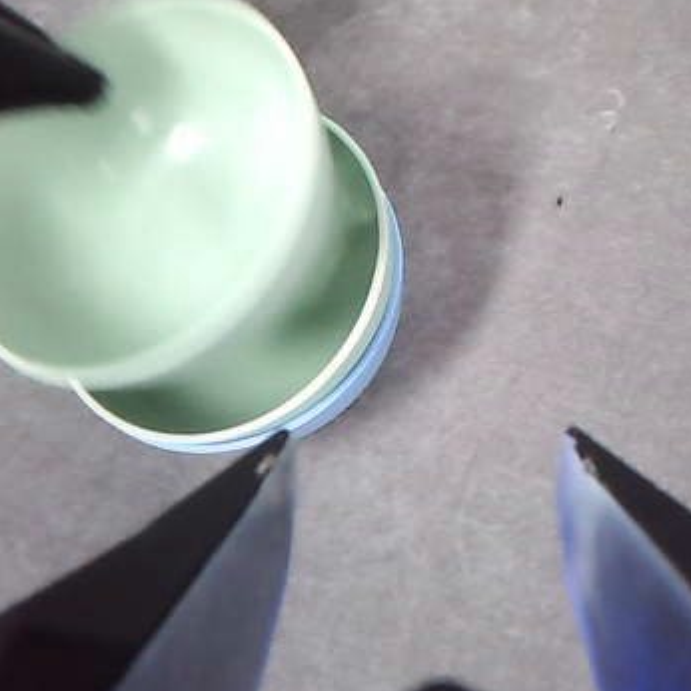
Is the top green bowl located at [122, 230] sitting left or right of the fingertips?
left
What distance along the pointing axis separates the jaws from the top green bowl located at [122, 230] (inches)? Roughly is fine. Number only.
8
